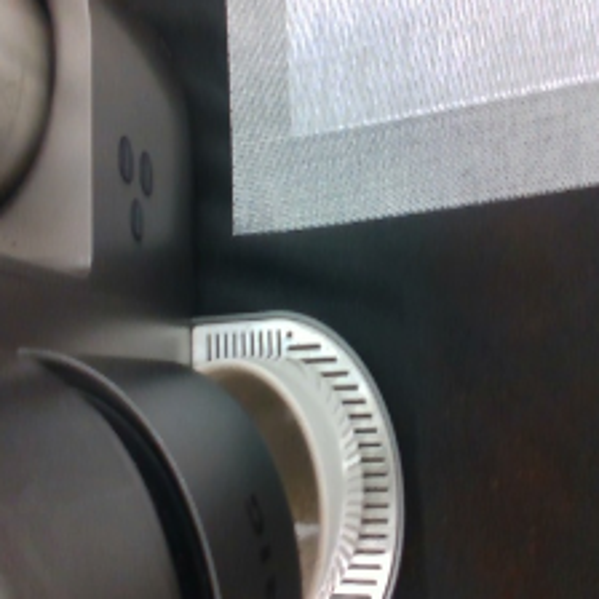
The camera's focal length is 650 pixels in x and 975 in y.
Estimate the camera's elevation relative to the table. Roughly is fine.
The camera is at 40 cm.

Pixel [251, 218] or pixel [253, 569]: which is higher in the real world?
It's pixel [253, 569].

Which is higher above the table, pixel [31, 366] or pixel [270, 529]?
It's pixel [31, 366].

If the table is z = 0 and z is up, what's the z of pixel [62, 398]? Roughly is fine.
It's 28 cm up.

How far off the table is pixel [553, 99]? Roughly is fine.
Its height is 0 cm.

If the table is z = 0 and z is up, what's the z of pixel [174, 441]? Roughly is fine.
Its height is 27 cm.

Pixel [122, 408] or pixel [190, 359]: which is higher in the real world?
It's pixel [122, 408].

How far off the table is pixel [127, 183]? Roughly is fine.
It's 10 cm up.

